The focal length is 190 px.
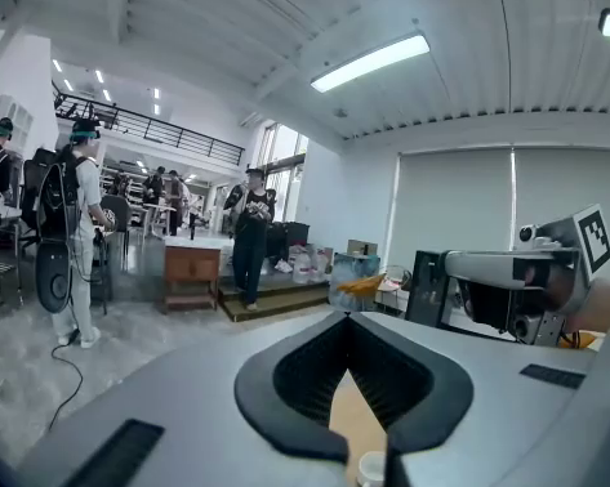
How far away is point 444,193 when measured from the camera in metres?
2.273

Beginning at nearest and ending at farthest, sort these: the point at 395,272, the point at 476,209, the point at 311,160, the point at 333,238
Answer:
the point at 476,209, the point at 395,272, the point at 333,238, the point at 311,160

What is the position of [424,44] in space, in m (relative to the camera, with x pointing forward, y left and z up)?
(0.761, -0.782, 1.425)

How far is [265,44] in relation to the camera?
4.540ft

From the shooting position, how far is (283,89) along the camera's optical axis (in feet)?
7.414

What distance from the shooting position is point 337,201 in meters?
3.788

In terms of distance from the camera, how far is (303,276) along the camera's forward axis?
336.1cm

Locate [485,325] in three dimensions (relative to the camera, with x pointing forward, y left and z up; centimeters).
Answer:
(167.3, -208.0, -111.5)

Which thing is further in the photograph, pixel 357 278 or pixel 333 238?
pixel 333 238

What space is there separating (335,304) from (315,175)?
2906 millimetres

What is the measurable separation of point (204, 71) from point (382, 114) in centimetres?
255.7

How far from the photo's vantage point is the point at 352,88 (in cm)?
192.1

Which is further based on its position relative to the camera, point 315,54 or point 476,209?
point 476,209

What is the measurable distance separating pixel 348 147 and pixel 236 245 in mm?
2786

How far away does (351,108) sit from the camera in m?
2.399

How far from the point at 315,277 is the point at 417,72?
3393 mm

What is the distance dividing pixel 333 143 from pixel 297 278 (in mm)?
2602

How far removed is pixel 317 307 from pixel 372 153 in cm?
277.2

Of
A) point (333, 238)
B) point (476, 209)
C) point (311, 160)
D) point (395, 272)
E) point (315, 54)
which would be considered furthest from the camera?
point (311, 160)

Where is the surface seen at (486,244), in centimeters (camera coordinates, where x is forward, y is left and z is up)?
(183.6, -231.2, -10.1)

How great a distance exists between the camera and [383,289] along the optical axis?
265.2cm

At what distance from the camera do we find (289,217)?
559.6 cm

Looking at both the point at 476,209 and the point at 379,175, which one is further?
the point at 379,175
